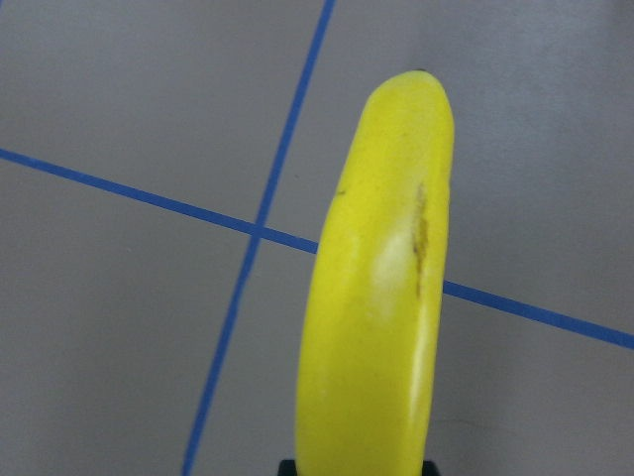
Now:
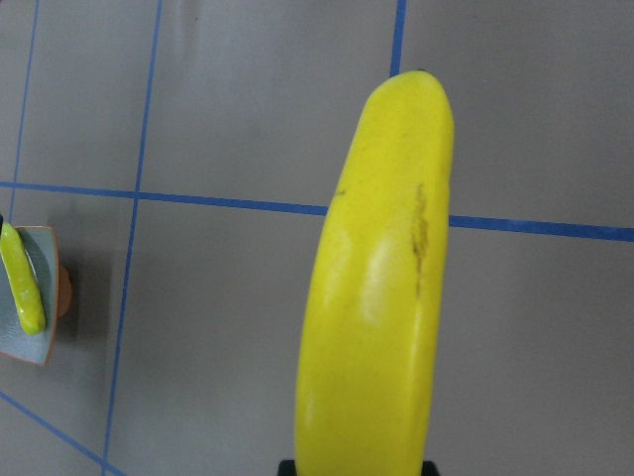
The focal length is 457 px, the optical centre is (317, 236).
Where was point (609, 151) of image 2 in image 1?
hidden
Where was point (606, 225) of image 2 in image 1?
hidden
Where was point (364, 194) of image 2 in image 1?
moved
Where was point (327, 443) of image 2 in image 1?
moved
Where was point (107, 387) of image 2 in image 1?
out of view
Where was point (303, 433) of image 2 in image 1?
moved
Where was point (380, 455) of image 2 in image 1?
moved
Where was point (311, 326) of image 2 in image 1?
moved
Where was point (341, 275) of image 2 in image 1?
moved
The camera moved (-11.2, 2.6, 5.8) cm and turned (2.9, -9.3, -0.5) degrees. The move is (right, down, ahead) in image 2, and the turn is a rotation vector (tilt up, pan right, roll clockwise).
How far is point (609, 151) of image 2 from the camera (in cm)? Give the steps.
In image 1: hidden, so can't triangulate
Depth ≈ 35.3 cm
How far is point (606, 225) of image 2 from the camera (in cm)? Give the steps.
In image 1: hidden, so can't triangulate
Depth ≈ 35.0 cm
